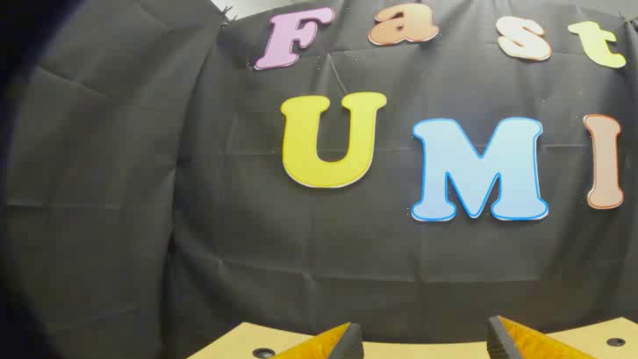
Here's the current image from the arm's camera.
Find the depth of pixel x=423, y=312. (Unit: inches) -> 26.0 in
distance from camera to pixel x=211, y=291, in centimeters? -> 94.6 cm
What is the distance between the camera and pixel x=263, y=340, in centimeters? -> 68.5 cm
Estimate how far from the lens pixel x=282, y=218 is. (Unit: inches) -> 33.7 in
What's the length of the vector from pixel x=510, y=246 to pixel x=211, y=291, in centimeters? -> 103.8 cm
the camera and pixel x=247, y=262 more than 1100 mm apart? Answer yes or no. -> No
